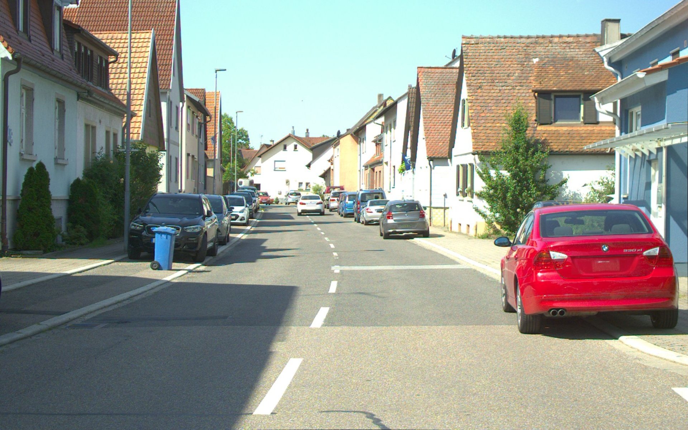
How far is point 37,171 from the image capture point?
97.8 feet

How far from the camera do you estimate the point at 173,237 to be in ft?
87.4

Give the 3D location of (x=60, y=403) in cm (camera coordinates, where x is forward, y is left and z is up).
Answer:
(920, 211, -143)

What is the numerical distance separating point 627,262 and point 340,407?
490 centimetres

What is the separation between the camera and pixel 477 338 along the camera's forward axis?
13940 mm

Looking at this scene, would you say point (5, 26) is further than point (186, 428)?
Yes

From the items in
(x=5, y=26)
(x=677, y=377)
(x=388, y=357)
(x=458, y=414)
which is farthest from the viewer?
(x=5, y=26)

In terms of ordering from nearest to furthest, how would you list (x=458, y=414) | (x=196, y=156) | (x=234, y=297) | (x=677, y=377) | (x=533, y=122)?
(x=458, y=414), (x=677, y=377), (x=234, y=297), (x=533, y=122), (x=196, y=156)

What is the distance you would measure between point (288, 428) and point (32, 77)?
910 inches

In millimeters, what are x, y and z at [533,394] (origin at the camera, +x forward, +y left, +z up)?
(9803, -1526, -1461)

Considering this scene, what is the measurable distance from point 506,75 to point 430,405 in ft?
128

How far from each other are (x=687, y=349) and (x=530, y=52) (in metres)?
36.3

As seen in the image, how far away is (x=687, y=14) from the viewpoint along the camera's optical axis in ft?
88.1

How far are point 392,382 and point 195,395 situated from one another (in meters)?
1.78

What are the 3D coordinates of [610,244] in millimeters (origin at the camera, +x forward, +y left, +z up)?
(13023, -2851, -356)

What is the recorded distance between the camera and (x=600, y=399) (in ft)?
31.6

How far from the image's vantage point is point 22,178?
28908mm

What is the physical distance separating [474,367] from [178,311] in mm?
6862

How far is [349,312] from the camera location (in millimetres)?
17353

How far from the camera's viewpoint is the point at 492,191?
45283 mm

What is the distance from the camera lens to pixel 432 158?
6356 cm

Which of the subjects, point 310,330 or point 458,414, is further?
point 310,330

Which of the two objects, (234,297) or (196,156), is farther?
(196,156)
